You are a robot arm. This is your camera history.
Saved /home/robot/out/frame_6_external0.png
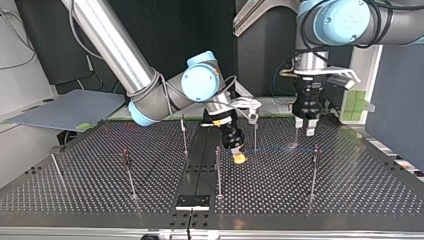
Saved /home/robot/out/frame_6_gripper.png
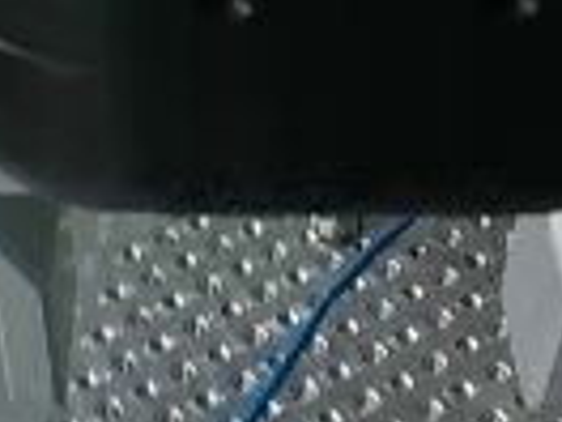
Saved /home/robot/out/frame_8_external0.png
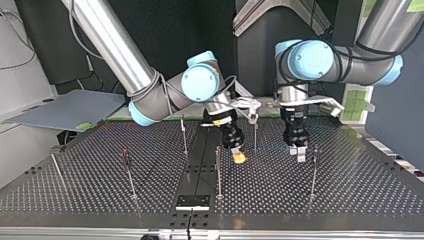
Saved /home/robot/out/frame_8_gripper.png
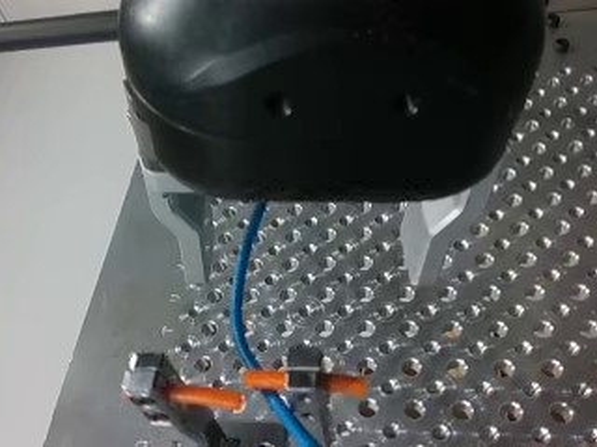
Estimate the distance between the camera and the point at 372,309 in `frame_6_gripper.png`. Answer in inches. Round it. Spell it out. Seventeen inches
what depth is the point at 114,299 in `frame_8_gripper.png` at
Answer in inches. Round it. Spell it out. Twelve inches
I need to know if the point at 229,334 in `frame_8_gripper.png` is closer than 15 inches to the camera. Yes
